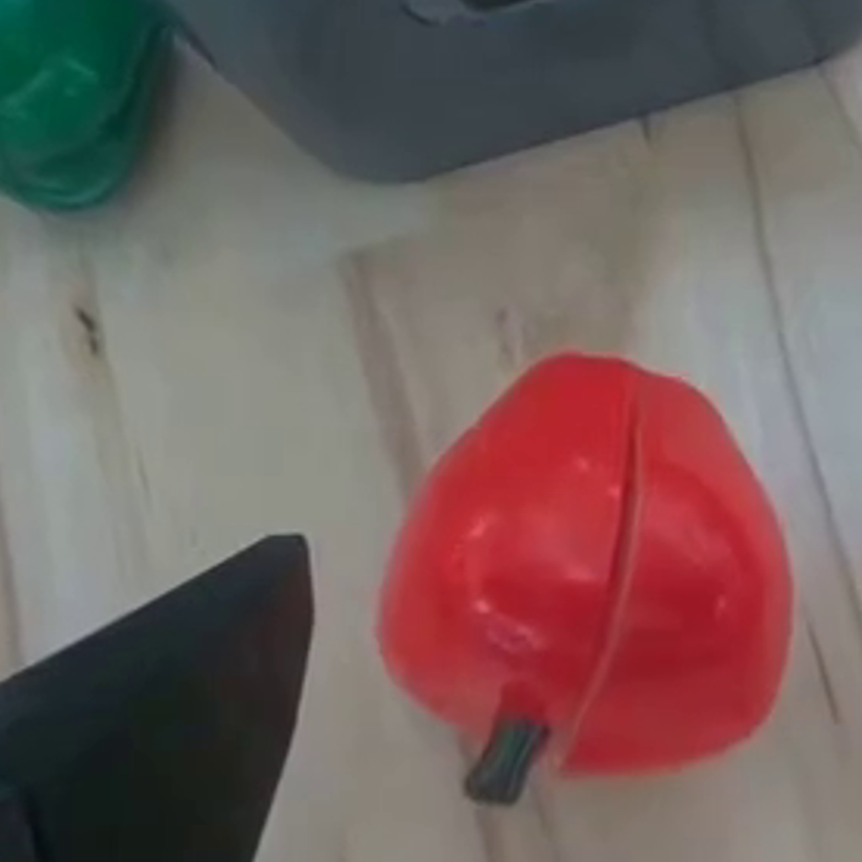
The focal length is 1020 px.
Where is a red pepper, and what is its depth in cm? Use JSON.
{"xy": [589, 595], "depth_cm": 12.7}
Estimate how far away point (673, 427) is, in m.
0.139
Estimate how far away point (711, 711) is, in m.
0.133
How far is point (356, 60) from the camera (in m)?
0.152
